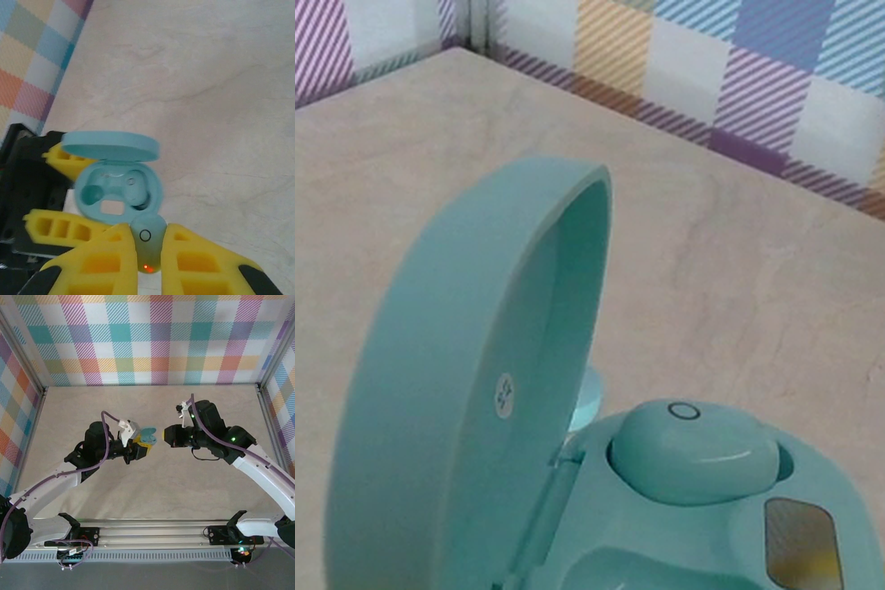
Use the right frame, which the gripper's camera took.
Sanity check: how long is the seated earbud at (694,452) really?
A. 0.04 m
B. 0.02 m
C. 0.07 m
B
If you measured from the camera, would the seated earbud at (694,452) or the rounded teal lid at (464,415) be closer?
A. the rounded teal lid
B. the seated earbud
A
